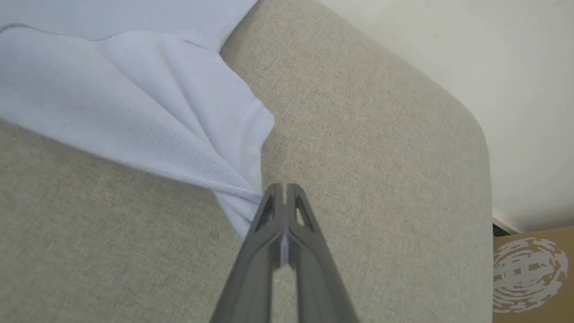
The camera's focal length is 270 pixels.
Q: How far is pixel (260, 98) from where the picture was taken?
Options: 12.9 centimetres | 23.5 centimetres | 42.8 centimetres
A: 23.5 centimetres
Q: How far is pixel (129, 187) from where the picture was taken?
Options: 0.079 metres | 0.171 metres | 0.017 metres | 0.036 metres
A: 0.171 metres
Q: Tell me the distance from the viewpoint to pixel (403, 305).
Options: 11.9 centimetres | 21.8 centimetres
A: 21.8 centimetres
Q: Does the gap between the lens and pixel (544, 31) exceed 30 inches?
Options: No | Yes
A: No
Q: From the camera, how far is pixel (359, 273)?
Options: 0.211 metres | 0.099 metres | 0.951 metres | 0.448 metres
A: 0.211 metres
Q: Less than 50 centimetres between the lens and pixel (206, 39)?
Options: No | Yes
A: Yes
